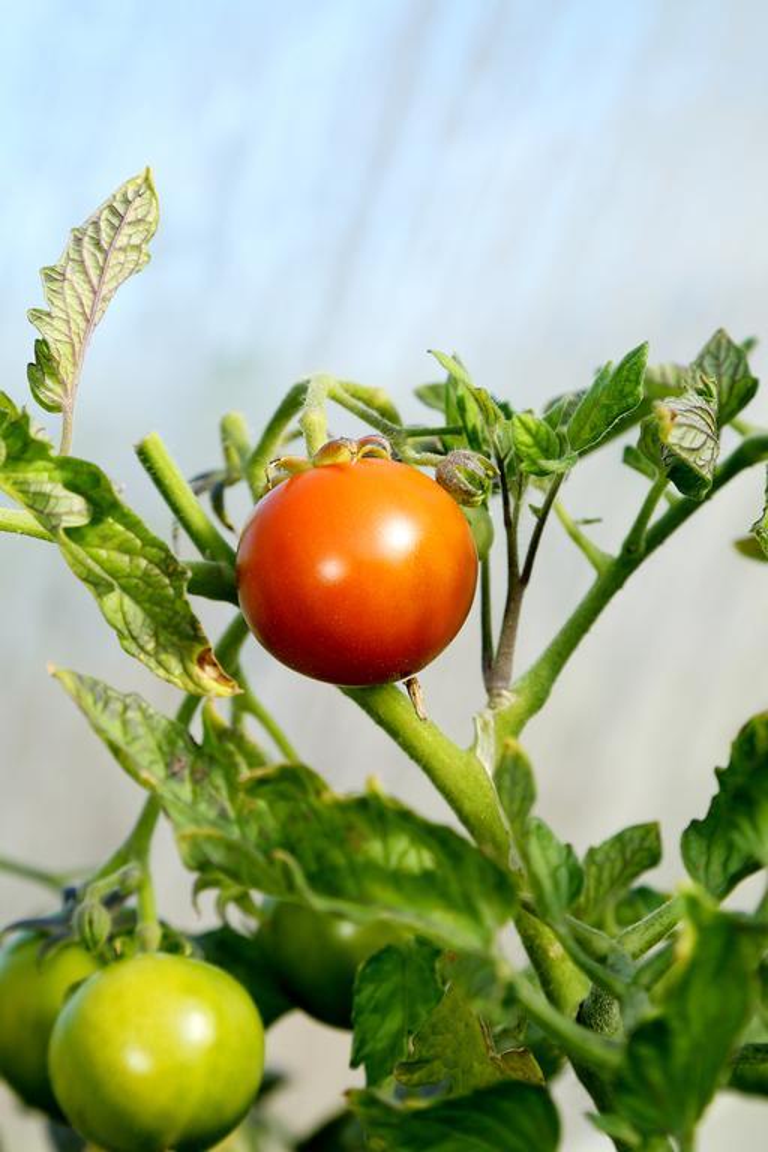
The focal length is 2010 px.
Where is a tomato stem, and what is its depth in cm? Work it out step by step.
Pixel: (182, 500)
Edge pixels: (143, 440), (230, 566)
Apparent size = √((230 − 143)² + (566 − 440)²) = 153 px
Real size ≈ 3.6 cm
Distance from the camera = focal length × real size / apparent size = 2010 × 3.6 / 153 = 47.3 cm
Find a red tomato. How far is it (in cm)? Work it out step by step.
Pixel: (357, 570)
Edge pixels: (240, 588), (474, 555)
Apparent size = √((474 − 240)² + (588 − 555)²) = 236 px
Real size ≈ 5.1 cm
Distance from the camera = focal length × real size / apparent size = 2010 × 5.1 / 236 = 43.4 cm
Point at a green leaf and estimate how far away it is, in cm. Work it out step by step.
Pixel: (302, 830)
Edge pixels: (59, 677), (500, 924)
Apparent size = √((500 − 59)² + (924 − 677)²) = 505 px
Real size ≈ 9.3 cm
Distance from the camera = focal length × real size / apparent size = 2010 × 9.3 / 505 = 37.0 cm
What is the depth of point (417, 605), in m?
0.433
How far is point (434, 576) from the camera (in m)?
0.433
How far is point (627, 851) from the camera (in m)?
0.414
